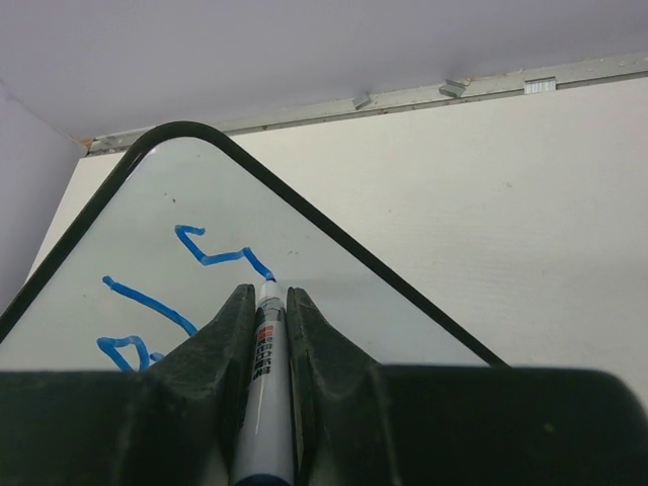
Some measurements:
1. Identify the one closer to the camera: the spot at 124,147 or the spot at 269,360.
spot at 269,360
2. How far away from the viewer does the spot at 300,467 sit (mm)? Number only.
69
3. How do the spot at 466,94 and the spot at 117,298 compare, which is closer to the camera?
spot at 117,298
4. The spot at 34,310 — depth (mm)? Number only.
151
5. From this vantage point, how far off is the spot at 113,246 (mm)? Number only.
153
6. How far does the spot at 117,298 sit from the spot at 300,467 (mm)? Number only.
115
